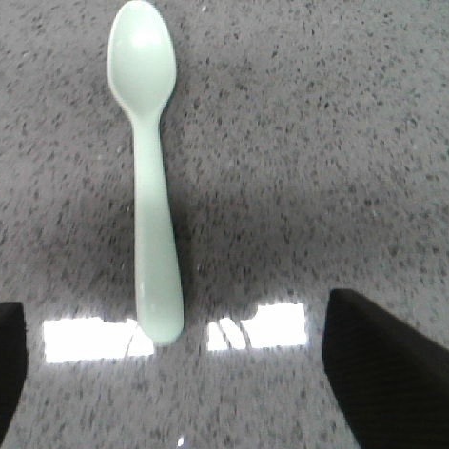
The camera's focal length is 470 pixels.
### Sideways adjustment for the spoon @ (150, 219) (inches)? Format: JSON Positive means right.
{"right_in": -0.4}

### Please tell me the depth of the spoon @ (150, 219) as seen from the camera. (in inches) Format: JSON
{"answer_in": 8.6}

